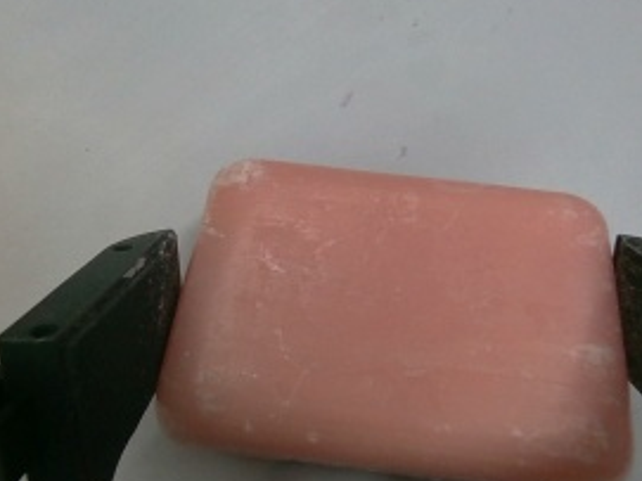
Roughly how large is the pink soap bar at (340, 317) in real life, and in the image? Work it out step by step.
Physical size ≈ 7.0 cm
Edges: (181, 299), (621, 349)
Size in the image = √((621 − 181)² + (349 − 299)²) = 443 px
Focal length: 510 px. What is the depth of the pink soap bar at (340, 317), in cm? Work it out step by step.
Depth = focal length × physical size / size in the image = 510 × 7.0 / 443 = 8.1 cm
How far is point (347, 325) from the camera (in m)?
0.078
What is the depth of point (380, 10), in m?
0.158
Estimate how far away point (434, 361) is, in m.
0.076
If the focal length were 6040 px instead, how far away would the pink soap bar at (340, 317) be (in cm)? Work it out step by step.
Depth = focal length × physical size / size in the image = 6040 × 7.0 / 443 = 95.4 cm
